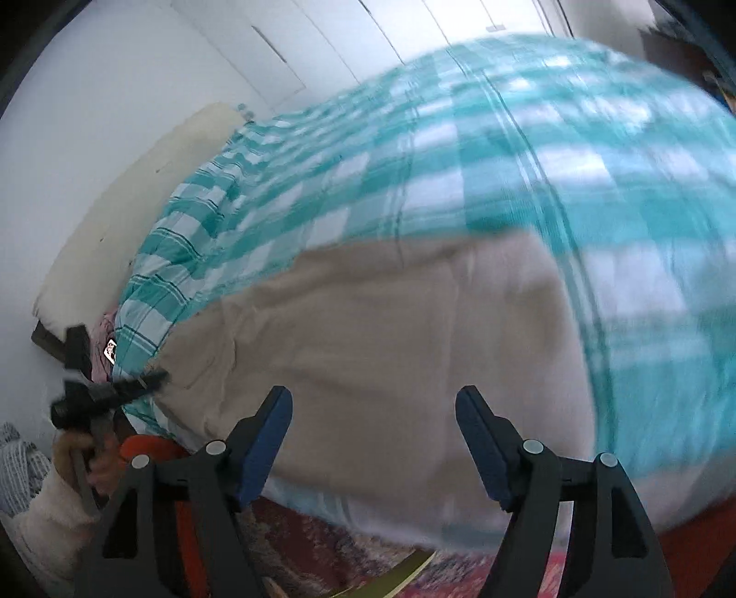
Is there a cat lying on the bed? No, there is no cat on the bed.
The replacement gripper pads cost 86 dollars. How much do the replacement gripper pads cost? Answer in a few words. 86 dollars
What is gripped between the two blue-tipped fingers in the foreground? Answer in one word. Nothing
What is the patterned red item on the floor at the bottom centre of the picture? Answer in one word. Rug
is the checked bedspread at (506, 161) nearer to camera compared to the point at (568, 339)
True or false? false
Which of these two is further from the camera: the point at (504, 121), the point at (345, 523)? the point at (504, 121)
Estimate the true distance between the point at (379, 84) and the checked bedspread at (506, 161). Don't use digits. one hundred five centimetres
